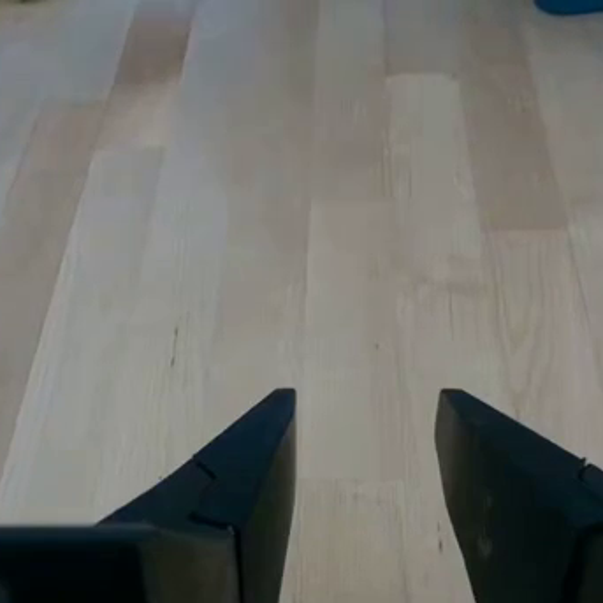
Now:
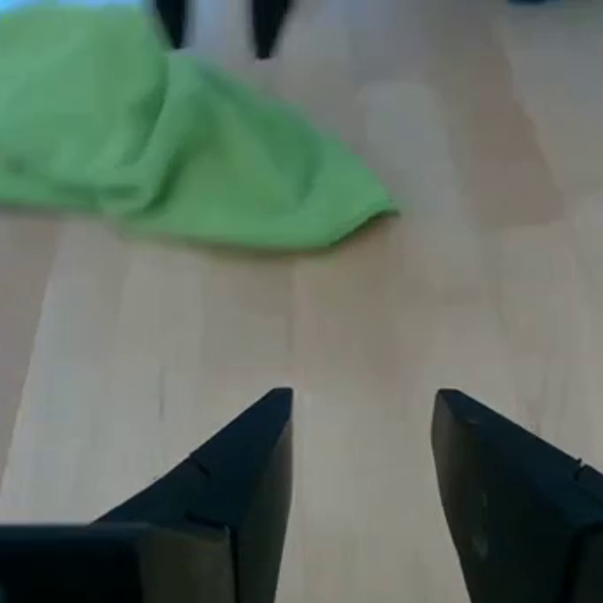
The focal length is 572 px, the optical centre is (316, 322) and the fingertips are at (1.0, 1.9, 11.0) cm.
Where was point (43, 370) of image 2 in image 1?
[60, 325]
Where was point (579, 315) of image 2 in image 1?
[567, 320]
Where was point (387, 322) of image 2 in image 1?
[390, 310]
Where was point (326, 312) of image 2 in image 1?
[334, 294]
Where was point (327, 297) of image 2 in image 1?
[335, 282]
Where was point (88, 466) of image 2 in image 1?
[96, 436]
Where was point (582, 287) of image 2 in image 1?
[573, 294]
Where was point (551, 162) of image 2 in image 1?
[558, 170]
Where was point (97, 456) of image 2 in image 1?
[106, 419]
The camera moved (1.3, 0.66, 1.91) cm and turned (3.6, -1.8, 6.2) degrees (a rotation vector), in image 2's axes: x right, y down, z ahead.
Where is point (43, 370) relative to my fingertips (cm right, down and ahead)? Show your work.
In image 1: (60, 325)
Lens distortion: small
Without the rotation = (60, 325) rotated by (-3.6, 1.8, -6.2) degrees = (84, 387)
Shift in x = 84 - 43 = 41 px
Pixels from centre = 84 - 316 = -232 px
Depth = (focal length · move right - pixels from centre · move ahead) / shift = (572 · 1.3 - (-232) · 1.91) / 41 = (743.6 - (-443.12)) / 41 = 1186.72 / 41 = 28.9 cm
Right of the camera ≈ -14.0 cm
Down from the camera ≈ 2.4 cm
Offset = (right, down, depth) - fingertips = (-14.0, 2.4, 28.9) - (1.0, 1.9, 11.0) = (-15.0, 0.5, 17.9) cm
Would closing now pinch that exact spot? no
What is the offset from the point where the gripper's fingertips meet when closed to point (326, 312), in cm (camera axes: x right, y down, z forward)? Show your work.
In image 1: (334, 294)
Lens distortion: small
Without the rotation = (334, 294) rotated by (-3.6, 1.8, -6.2) degrees = (351, 327)
Shift in x = 351 - 326 = 25 px
Pixels from centre = 351 - 316 = 35 px
Depth = (focal length · move right - pixels from centre · move ahead) / shift = (572 · 1.3 - 35 · 1.91) / 25 = (743.6 - 66.85) / 25 = 676.75 / 25 = 27.1 cm
Right of the camera = (x - centre x) · depth / focal length = (326 - 316) · 27.1 / 572 = 0.5 cm
Down from the camera = (y - centre y) · depth / focal length = (312 - 322) · 27.1 / 572 = -0.5 cm
Offset = (right, down, depth) - fingertips = (0.5, -0.5, 27.1) - (1.0, 1.9, 11.0) = (-0.5, -2.4, 16.1) cm
Would closing now pinch that exact spot? no
